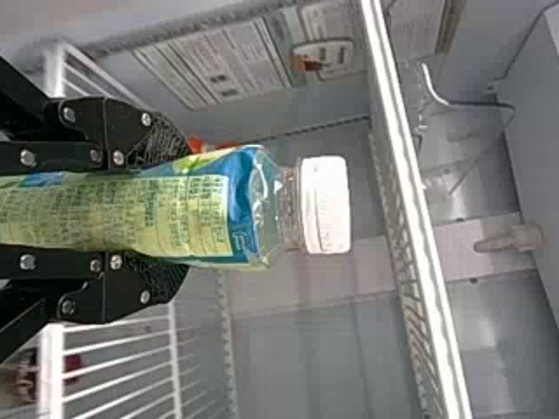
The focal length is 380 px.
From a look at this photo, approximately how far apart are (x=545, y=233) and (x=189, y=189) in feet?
1.632

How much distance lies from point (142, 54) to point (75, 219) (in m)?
0.312

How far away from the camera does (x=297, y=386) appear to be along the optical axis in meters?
0.583

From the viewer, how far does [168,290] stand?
16.6cm

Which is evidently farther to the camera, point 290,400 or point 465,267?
point 290,400

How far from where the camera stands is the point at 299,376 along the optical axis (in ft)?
1.917

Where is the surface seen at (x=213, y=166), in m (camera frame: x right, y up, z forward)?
(-0.025, 0.016, 0.147)

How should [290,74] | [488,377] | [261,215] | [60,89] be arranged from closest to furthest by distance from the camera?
[261,215] < [60,89] < [290,74] < [488,377]

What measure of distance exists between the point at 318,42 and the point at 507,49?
24.9 cm

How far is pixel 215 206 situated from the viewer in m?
0.140

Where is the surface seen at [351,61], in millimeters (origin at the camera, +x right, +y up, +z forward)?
(88, 179, 451)

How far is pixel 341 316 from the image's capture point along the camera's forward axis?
1.902ft

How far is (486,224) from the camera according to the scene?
53.2 cm

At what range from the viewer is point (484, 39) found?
1.410 feet

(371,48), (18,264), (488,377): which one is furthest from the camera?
(488,377)

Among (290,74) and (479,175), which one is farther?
(479,175)

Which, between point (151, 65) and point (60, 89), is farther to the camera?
point (151, 65)

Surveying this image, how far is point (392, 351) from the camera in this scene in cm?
55.7

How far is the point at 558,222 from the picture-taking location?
1.406 ft

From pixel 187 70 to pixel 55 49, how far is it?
0.428 feet

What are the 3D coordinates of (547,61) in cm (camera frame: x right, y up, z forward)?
(30.0, 16.6, 39.7)

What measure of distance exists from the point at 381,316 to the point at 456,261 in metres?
0.140

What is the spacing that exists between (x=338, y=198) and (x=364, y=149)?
49.9 centimetres
